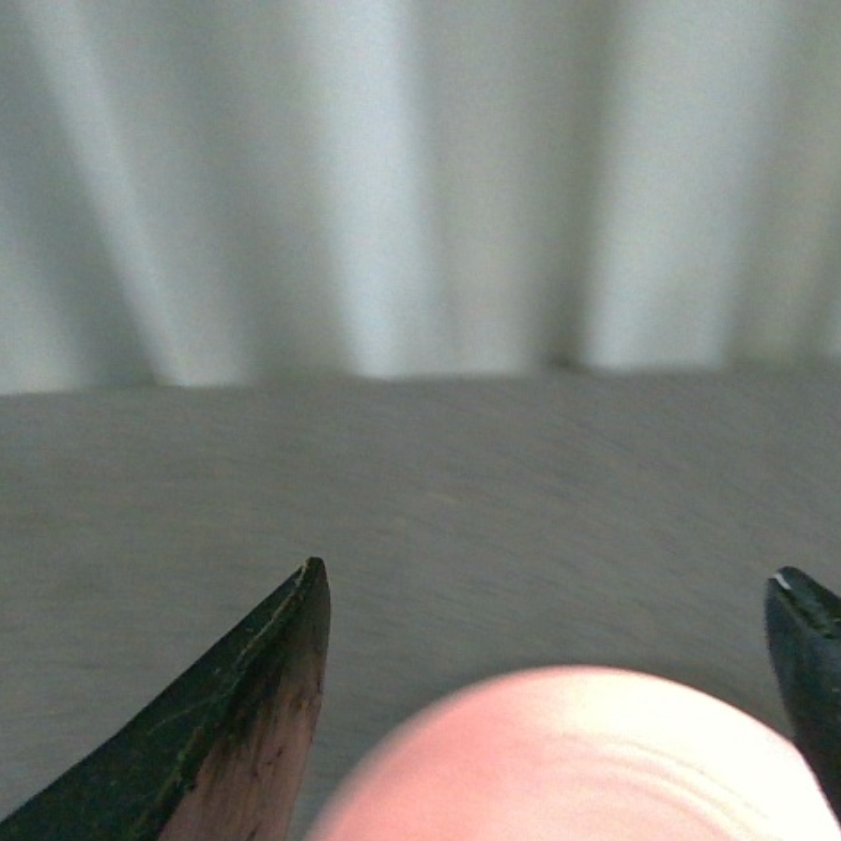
**How far is the plate near <575, 768> from the end effector fingertips?**
~0.247 metres

